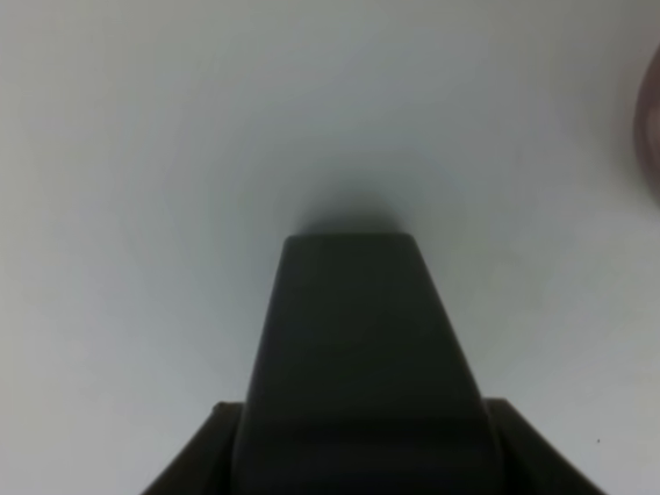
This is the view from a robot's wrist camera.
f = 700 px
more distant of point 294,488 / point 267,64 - Point 267,64.
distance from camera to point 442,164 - 15.9cm.
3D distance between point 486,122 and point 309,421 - 9.3cm.
